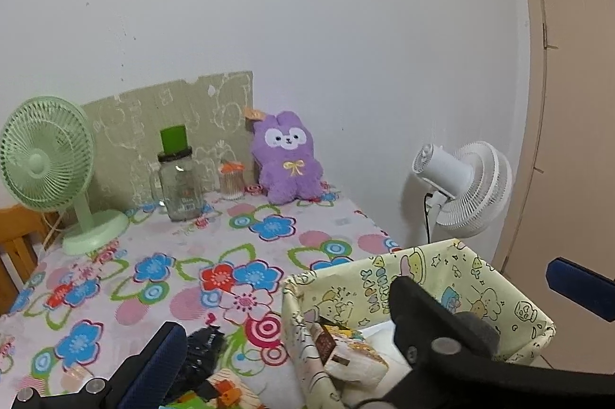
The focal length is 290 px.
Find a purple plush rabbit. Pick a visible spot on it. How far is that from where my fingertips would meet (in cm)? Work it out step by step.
Where the fingertips would meet: at (305, 317), depth ≈ 13.1 cm
Purple plush rabbit: at (283, 145), depth ≈ 58.5 cm
Forward = object depth - fingertip depth = 58.5 - 13.1 = 45.4 cm
Right of the fingertips ≈ -4.8 cm
Down from the fingertips ≈ -23.7 cm
Total distance = √(forward² + right² + down²) = √(45.4² + (-4.8)² + (-23.7)²) = 51.4 cm
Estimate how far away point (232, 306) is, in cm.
35.1
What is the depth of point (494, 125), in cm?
86.4
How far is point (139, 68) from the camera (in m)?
0.482
